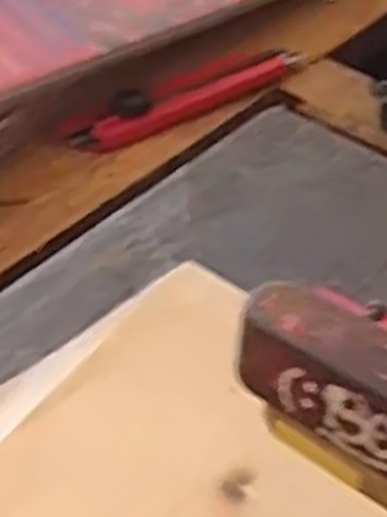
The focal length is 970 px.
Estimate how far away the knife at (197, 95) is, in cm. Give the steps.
Opposite edges: (69, 143), (289, 51)
True size across the line of sight ~ 12.3 cm
Size in pixels = sqrt((289 - 69)**2 + (143 - 51)**2) = 238 px
Distance = focal length * true size / size in pixels = 970 * 12.3 / 238 = 50.1 cm
